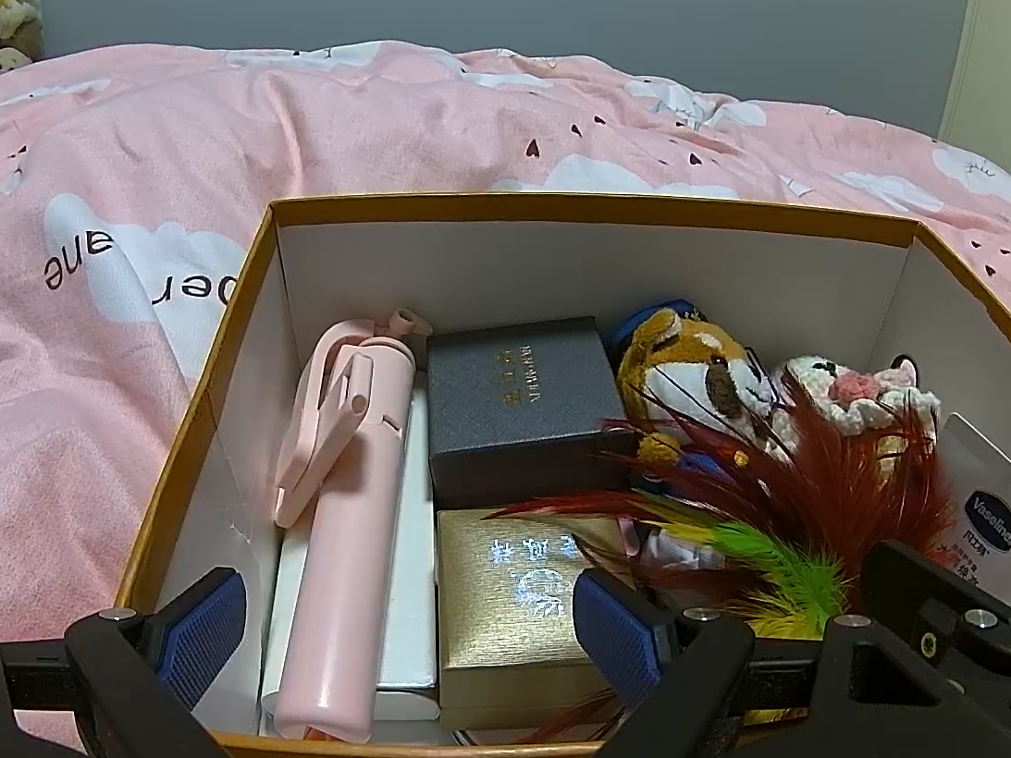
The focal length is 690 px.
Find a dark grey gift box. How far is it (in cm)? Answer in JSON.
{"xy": [521, 400], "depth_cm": 26.3}
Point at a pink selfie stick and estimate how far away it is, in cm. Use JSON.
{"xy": [341, 455], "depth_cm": 24.8}
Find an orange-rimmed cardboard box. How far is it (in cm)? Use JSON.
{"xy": [855, 287], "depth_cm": 28.2}
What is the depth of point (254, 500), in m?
0.23
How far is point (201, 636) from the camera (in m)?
0.11
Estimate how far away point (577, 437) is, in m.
0.24
